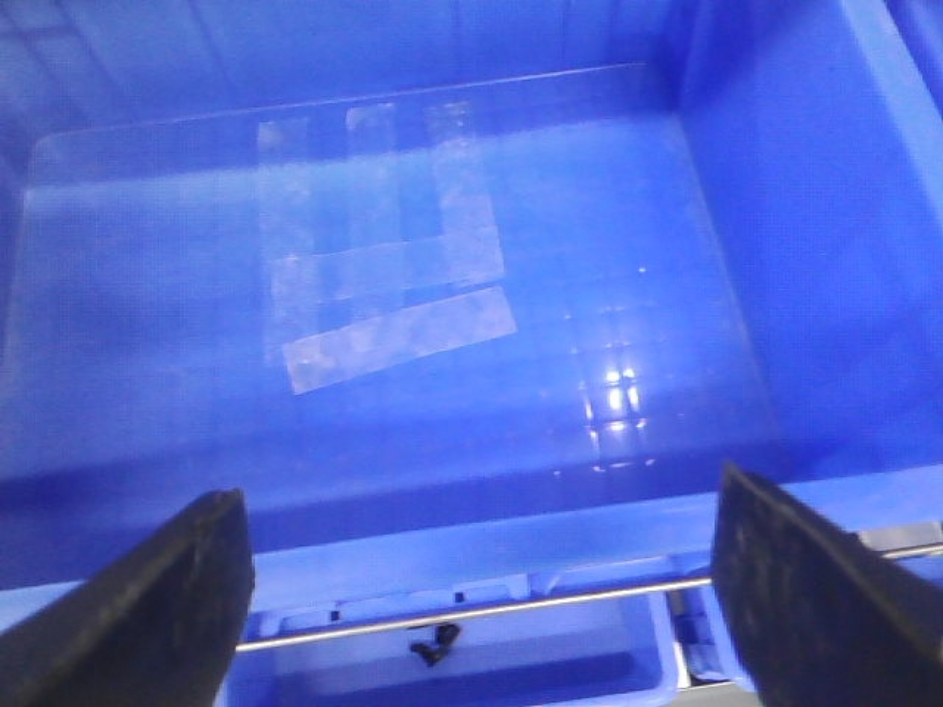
What is the lateral distance, with direction, from the gripper tips to the deep blue ribbed plastic crate at pixel (453, 279) in centimetres? A rough figure will do. Reply in plain English.
Probably 1 cm to the left.
How much further along its pointing direction must the tool tip go to reach the level of the deep blue ribbed plastic crate at pixel (453, 279) in centimetres? A rough figure will do. Reply in plain English.
Looks like 27 cm.
